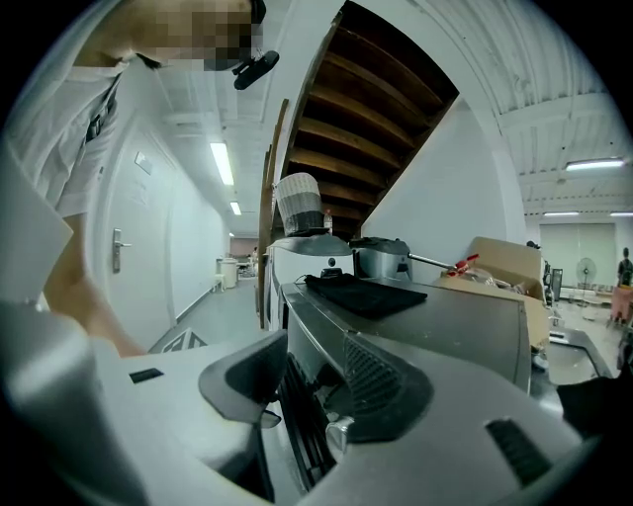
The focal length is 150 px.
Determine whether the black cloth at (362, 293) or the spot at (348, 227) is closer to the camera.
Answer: The black cloth at (362, 293).
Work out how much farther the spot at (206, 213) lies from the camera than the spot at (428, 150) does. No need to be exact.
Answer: 1.5 m.
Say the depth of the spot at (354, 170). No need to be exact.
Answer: 1.4 m.
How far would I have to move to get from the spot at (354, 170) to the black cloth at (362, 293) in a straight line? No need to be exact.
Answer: 1.5 m.
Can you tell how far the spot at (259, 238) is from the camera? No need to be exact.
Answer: 1.8 m.
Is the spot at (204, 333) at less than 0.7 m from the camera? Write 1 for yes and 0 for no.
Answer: 0
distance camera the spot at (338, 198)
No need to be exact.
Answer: 1.6 m.
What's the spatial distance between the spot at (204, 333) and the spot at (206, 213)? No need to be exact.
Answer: 2.3 m.
